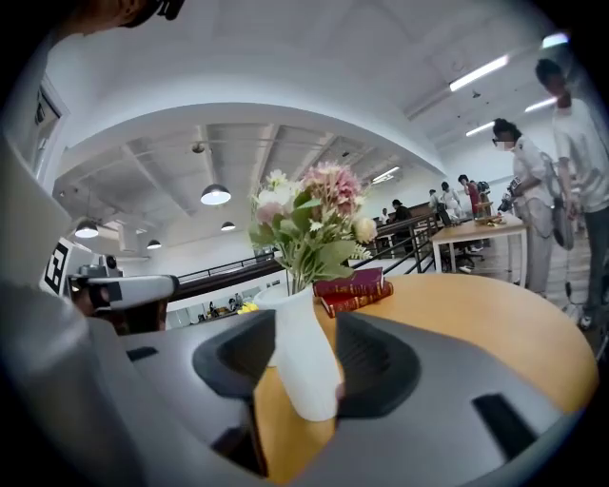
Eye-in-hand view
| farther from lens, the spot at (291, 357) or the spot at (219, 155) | The spot at (219, 155). |
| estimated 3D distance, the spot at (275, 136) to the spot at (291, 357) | 3.61m. |
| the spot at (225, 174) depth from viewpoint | 3.57m. |
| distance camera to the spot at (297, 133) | 2.85m. |
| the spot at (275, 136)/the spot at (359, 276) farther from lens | The spot at (275, 136). |
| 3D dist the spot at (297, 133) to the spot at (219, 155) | 1.89m. |
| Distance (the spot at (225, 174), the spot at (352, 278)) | 4.44m. |
